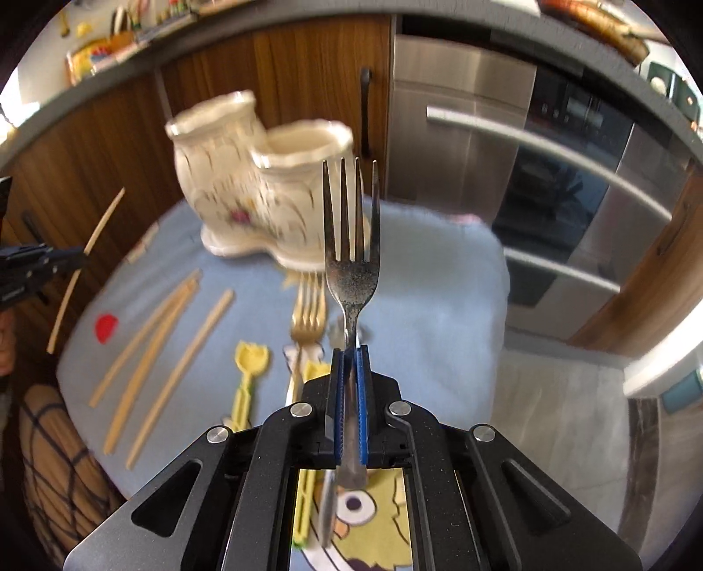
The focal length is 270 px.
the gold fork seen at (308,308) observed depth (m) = 0.225
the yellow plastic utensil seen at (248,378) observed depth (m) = 0.184
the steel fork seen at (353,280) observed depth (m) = 0.120
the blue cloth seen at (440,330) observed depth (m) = 0.210
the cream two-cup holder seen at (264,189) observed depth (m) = 0.179
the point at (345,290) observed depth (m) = 0.120
